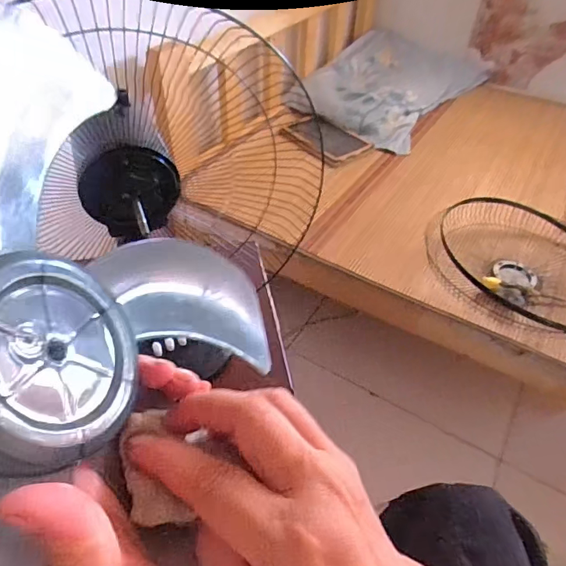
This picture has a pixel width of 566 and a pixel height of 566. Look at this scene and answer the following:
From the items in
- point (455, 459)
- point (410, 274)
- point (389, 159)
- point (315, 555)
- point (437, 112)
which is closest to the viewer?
point (315, 555)

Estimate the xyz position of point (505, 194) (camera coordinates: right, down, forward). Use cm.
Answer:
(58.0, -23.2, 119.9)

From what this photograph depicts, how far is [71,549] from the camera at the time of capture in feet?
0.48

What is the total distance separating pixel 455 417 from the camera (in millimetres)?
1153

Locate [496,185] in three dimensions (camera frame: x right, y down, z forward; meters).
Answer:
(0.566, -0.258, 1.215)

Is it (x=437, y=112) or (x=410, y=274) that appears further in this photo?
(x=437, y=112)

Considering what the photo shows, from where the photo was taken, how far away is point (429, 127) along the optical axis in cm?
144.5

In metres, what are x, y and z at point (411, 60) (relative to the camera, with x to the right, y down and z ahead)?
(0.464, -0.804, 1.661)

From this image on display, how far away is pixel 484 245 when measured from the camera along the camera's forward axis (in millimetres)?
1006

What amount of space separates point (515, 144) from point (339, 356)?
83.2 centimetres

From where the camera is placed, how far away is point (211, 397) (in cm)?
20.4

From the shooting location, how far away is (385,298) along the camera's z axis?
38.44 inches

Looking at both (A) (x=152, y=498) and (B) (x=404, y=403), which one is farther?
(B) (x=404, y=403)

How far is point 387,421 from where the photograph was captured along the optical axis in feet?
4.03

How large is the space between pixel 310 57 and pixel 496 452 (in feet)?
4.07

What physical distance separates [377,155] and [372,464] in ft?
2.81

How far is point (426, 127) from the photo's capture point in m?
1.45

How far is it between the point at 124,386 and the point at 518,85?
1775mm

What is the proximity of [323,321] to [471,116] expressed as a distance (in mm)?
862

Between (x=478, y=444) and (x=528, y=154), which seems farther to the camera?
(x=528, y=154)

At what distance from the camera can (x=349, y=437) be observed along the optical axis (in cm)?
126.0

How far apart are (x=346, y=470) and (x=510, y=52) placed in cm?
175.6

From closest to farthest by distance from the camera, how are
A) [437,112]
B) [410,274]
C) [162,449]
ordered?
[162,449] < [410,274] < [437,112]
